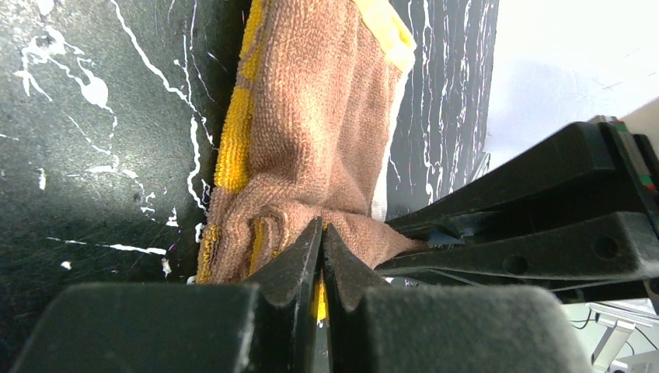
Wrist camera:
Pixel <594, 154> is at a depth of 12.7 cm.
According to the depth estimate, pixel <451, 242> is 19.2 cm from the camera.
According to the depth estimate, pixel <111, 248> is 9.0 cm from the camera.
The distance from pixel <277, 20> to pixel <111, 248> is 8.2 cm.
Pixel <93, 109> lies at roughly 8.1 cm from the camera.
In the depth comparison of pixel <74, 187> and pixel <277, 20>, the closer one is pixel <74, 187>.
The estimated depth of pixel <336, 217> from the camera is 15.1 cm.
